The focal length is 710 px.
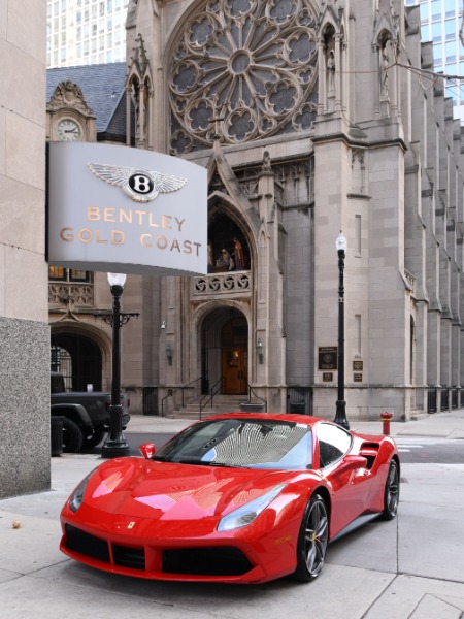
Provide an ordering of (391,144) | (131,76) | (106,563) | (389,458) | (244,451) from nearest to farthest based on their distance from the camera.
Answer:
(106,563) < (244,451) < (389,458) < (391,144) < (131,76)

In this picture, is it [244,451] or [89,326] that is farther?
[89,326]

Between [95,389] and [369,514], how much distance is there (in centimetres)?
2613

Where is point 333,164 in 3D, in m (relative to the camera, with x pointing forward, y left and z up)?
(26.83, -3.83, 5.46)

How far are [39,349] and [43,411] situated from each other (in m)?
0.78

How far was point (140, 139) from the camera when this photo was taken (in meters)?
31.9

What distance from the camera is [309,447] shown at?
6.14 meters

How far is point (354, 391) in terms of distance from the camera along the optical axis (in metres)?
26.2

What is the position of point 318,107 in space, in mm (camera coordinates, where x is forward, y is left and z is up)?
(27406, -3314, 7760)

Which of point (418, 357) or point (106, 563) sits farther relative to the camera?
point (418, 357)

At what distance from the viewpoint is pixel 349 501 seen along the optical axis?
250 inches

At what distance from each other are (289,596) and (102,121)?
105 ft

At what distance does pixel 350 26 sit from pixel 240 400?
50.5ft

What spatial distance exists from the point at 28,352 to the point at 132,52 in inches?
1098

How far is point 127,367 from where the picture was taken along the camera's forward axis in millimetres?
31203

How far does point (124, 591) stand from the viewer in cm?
500

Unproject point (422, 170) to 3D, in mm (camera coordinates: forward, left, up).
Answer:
(33031, -8826, 6434)

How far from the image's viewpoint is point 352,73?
2759cm

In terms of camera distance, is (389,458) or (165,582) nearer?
(165,582)

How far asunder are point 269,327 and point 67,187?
725 inches

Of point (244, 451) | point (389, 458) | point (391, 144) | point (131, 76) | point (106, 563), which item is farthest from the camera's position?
point (131, 76)

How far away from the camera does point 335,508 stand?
5.97 meters

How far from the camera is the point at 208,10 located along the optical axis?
3294cm
